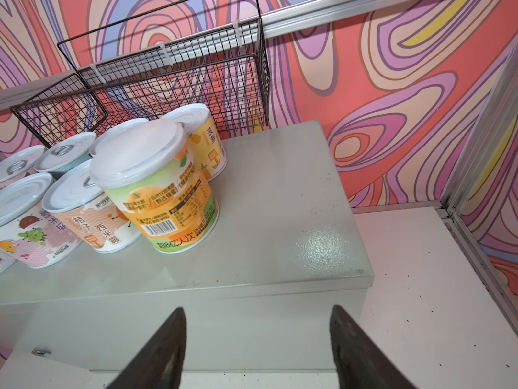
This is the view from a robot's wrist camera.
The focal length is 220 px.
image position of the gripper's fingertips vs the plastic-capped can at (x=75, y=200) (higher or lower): lower
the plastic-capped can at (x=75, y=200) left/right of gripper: left
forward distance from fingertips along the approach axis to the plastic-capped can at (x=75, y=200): 108 millimeters
